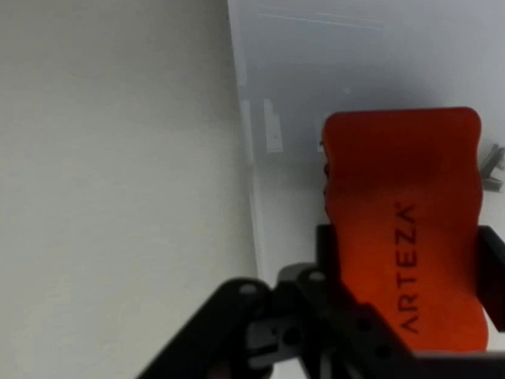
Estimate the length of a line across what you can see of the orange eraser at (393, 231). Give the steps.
True span: about 4.9 cm
Edges: (336, 234), (475, 229)
Span in the image = sqrt((475 - 336)^2 + (234 - 229)^2) = 139 px
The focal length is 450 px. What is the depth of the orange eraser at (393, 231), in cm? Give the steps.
Distance from the camera = focal length * true span / span in the image = 450 * 4.9 / 139 = 15.9 cm
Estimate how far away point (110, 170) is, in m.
0.195
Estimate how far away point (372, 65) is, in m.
0.185
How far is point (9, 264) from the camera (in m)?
0.197
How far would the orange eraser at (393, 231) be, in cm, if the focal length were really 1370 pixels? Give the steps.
Distance from the camera = focal length * true span / span in the image = 1370 * 4.9 / 139 = 48.3 cm
